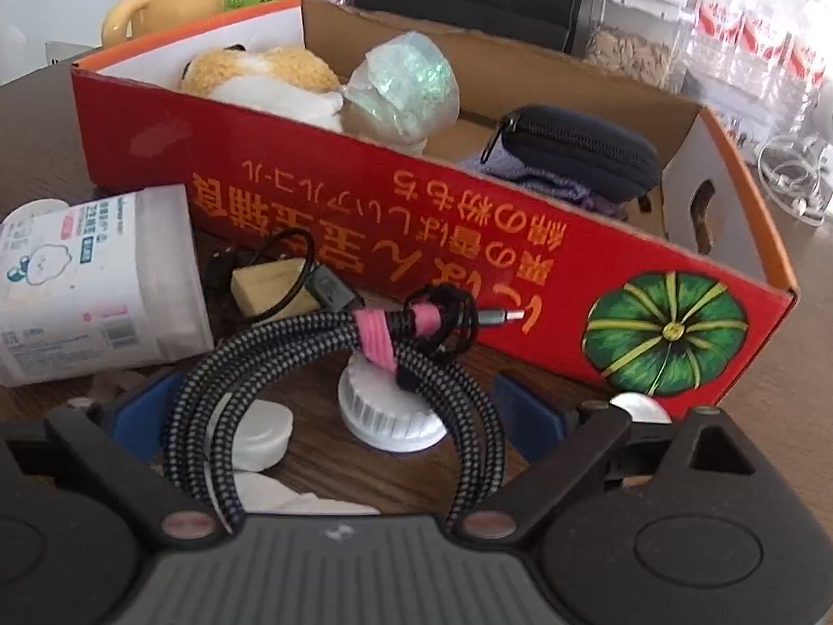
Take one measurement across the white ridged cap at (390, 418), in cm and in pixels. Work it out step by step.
True size ≈ 3.6 cm
Opposite edges: (339, 381), (429, 446)
Size in pixels = √((429 − 339)² + (446 − 381)²) = 111 px
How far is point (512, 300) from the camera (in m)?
0.172
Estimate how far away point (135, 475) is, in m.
0.065
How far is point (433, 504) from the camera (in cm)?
14.1
